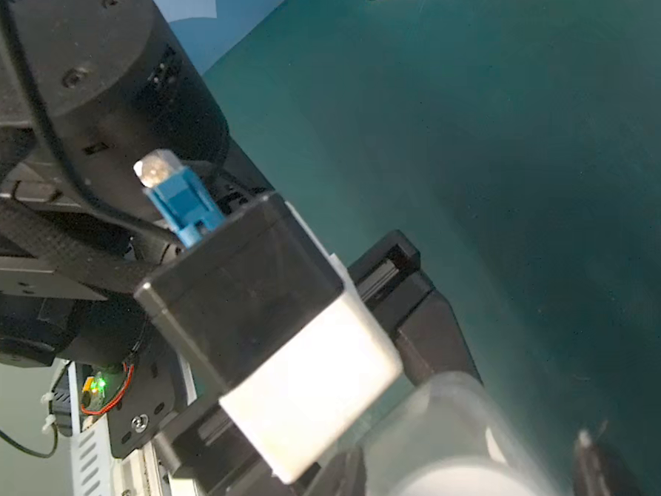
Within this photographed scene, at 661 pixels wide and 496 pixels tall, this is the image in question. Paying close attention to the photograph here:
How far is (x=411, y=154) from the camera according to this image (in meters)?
0.44

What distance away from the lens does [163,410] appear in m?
0.48

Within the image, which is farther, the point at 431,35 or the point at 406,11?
the point at 406,11

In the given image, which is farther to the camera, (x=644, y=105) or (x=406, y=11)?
(x=406, y=11)

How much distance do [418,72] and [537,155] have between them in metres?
0.16

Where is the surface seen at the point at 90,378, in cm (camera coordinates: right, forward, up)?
(-21.4, 55.4, -11.1)

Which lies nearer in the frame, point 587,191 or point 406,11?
point 587,191

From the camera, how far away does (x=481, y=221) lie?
0.37 meters

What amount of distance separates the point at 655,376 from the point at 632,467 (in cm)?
5.0

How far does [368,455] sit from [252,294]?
0.140 feet

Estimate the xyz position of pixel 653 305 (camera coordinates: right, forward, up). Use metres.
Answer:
(0.202, 0.279, -0.035)

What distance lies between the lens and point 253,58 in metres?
0.65

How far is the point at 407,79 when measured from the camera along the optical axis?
0.48 m

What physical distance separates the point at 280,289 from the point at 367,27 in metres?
0.49

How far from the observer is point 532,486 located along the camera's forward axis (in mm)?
75

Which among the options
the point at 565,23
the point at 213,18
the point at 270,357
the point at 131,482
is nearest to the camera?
the point at 270,357

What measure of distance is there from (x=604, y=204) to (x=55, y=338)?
43.1 cm

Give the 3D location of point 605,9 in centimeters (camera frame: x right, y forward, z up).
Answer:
(23.5, 37.4, 19.3)

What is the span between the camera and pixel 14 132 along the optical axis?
176mm

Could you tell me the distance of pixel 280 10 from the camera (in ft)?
2.17

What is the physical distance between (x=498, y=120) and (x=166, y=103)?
0.29 metres

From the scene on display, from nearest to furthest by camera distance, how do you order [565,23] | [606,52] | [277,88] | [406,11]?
1. [606,52]
2. [565,23]
3. [406,11]
4. [277,88]

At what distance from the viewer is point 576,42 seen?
37.9 cm
